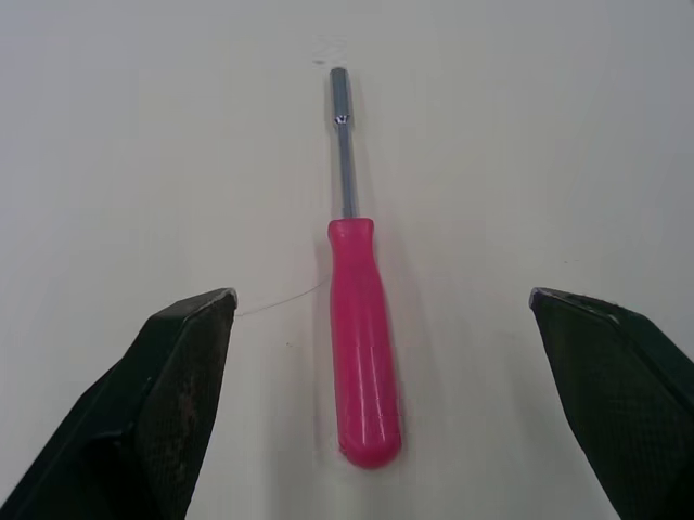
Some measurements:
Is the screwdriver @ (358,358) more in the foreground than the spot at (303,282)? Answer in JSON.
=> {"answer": true}
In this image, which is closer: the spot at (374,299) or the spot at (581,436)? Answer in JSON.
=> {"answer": "spot at (581,436)"}
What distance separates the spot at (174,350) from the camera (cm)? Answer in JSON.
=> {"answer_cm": 6.7}
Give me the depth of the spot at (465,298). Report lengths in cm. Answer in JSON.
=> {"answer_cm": 16.3}
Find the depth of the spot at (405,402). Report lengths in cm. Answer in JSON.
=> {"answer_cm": 14.8}
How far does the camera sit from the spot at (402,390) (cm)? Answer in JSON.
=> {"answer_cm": 15.0}
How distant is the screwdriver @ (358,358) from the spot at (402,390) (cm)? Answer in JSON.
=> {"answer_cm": 2.6}
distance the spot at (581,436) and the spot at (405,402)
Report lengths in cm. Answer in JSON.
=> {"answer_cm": 7.3}
